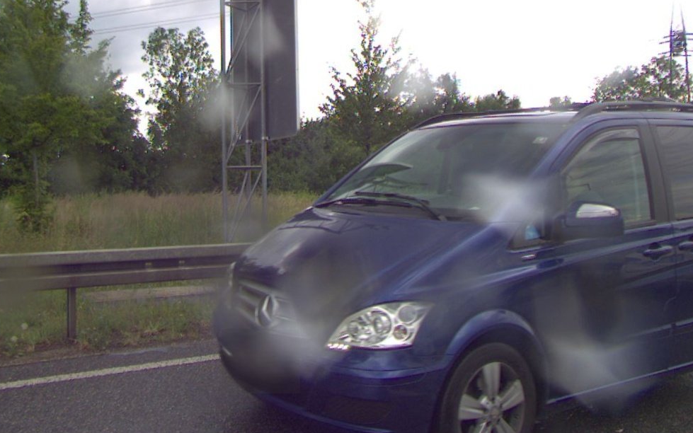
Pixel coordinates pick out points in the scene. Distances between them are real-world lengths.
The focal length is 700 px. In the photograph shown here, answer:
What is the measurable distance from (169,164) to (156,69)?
5362 mm

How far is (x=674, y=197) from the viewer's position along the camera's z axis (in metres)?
4.61

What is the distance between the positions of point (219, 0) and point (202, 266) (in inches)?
146

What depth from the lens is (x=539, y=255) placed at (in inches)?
160

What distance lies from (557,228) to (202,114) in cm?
3962

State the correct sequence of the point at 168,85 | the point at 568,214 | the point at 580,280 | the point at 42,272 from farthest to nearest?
the point at 168,85, the point at 42,272, the point at 568,214, the point at 580,280

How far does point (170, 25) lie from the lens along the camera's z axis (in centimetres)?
3747

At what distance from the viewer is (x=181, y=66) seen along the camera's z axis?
1467 inches

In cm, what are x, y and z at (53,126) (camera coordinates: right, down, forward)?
(-599, -174, 1352)

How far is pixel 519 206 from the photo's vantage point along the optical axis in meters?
4.63

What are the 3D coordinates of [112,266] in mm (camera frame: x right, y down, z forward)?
(-2068, 425, 5978)

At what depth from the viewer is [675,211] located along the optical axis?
4476 millimetres

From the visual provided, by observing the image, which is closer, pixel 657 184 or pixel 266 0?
pixel 657 184

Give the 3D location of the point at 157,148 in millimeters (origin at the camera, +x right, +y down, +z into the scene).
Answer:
(-9758, -3365, 34873)

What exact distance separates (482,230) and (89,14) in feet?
39.2

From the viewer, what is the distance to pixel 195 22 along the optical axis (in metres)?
38.1

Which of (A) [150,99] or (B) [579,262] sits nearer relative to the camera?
(B) [579,262]

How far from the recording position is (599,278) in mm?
4133

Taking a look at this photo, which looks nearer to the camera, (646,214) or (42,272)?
(646,214)

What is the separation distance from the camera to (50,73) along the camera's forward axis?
13.1m

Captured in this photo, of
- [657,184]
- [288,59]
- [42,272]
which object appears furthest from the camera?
[288,59]

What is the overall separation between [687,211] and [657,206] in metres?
0.19

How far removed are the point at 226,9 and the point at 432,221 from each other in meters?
5.69
